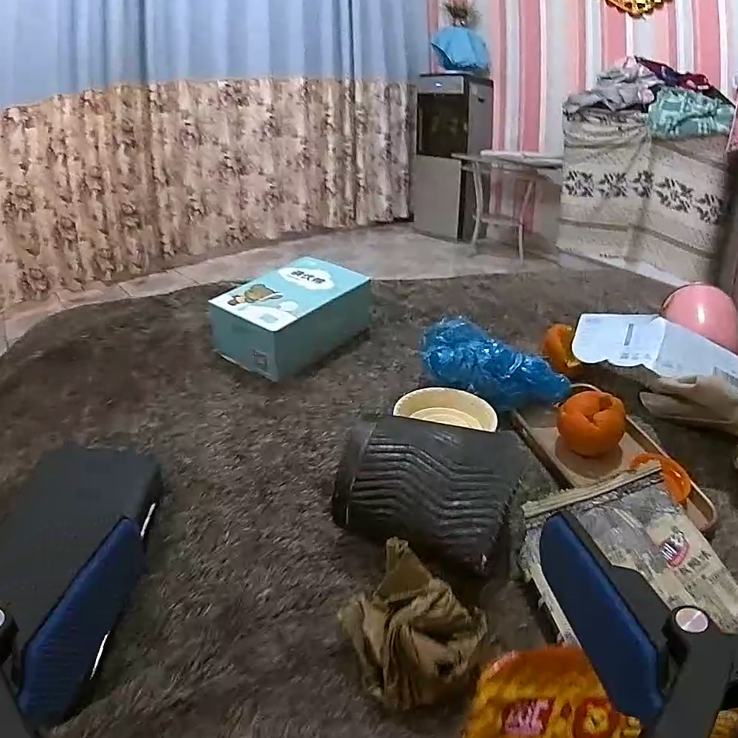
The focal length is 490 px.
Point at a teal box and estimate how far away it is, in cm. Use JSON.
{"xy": [283, 320], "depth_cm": 32.3}
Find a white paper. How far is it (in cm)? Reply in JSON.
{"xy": [628, 341], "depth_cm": 31.0}
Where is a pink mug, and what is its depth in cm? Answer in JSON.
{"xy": [702, 309], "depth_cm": 30.4}
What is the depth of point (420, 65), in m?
2.603
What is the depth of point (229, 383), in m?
0.336
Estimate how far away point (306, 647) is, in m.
0.168
